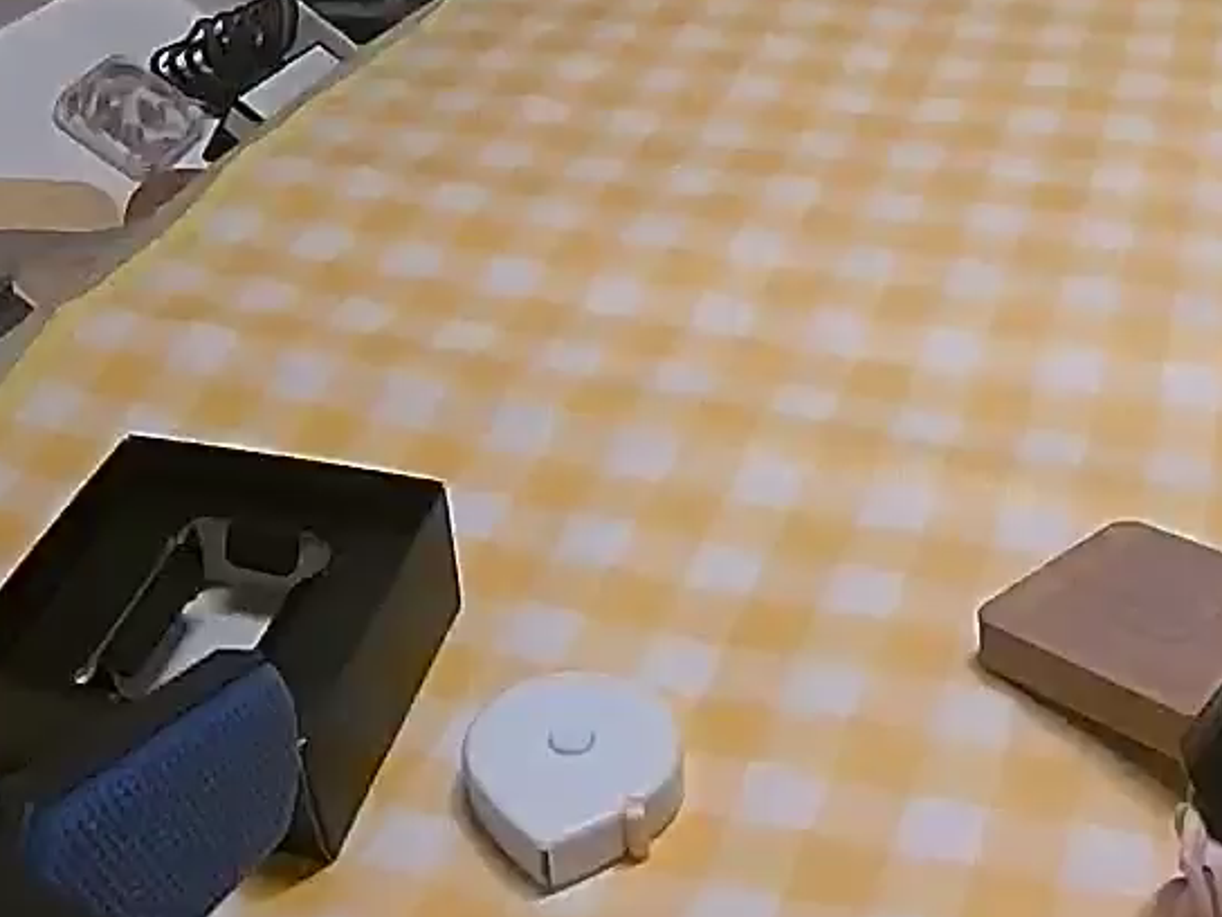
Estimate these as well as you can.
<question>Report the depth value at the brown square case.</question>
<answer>The brown square case sits about 0.408 m away.</answer>
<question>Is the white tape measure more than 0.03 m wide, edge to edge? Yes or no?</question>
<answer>Yes</answer>
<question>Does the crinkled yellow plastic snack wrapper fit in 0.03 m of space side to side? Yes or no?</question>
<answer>No crinkled yellow plastic snack wrapper in view, so I can't say.</answer>
